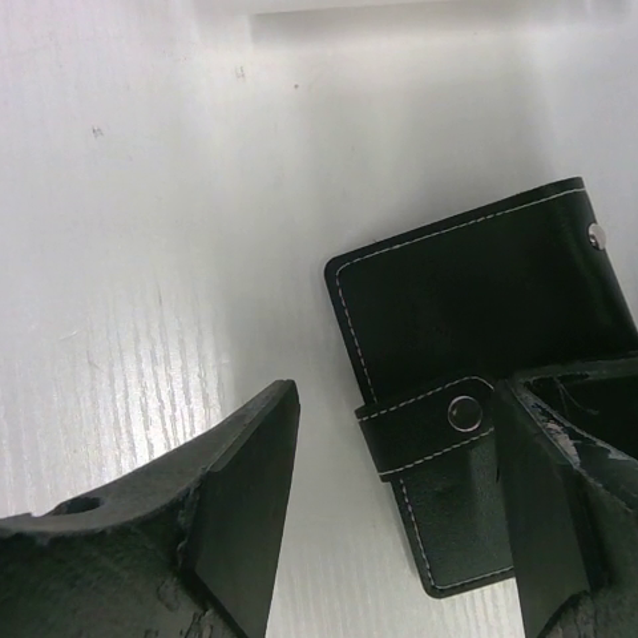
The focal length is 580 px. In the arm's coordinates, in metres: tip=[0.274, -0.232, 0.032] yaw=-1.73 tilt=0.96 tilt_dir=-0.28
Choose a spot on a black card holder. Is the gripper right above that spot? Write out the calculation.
Black card holder: pixel (481, 298)
Where the gripper would land: (389, 390)
Gap right in the image ≈ 0.023 m
Gap up in the image ≈ 0.024 m
Image right, in the arm's axes = (cos(yaw), sin(yaw)) = (cos(-1.73), sin(-1.73)) = (-0.159, -0.987)
Image up, in the arm's axes = (-sin(yaw), cos(yaw)) = (0.987, -0.159)
Move = gap right * image right + gap up * image up = 0.023 * (-0.159, -0.987) + 0.024 * (0.987, -0.159) = (0.020, -0.027) m
Target = tip + move = (0.274, -0.232) + (0.020, -0.027) = (0.294, -0.259) m
Distance to move = sqrt(0.020^2 + (-0.027)^2) = 0.034 m
Lined up (within 0.02 m)? 0.034 >= 0.02, so no
